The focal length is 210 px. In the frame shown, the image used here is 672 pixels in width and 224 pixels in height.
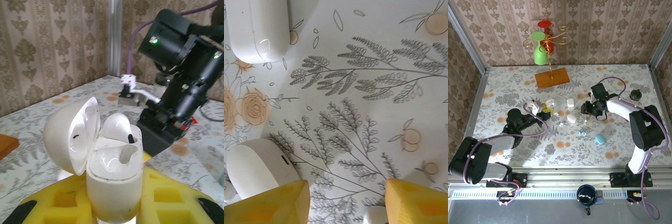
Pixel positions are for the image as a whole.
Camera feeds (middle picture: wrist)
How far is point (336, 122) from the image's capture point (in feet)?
0.448

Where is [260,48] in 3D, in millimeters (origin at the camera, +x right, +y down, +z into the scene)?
(-46, -39, 130)

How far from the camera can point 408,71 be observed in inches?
4.38

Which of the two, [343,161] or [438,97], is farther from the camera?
[343,161]

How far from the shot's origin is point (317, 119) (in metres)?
0.143

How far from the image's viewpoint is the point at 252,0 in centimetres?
12.5

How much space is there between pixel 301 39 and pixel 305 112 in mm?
49

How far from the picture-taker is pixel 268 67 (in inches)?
6.11

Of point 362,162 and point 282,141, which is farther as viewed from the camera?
point 282,141

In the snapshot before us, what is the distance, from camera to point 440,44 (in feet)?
0.335

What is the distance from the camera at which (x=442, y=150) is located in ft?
0.360

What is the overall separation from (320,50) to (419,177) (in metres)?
0.097

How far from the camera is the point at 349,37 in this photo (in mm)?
123

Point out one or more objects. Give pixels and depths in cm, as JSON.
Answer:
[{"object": "loose white earbud", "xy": [377, 219], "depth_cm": 13.4}]

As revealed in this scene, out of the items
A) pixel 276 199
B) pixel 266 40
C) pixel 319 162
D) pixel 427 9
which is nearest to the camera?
pixel 276 199

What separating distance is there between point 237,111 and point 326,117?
0.086 metres

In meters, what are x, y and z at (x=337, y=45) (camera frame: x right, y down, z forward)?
(0.001, -0.041, 0.128)
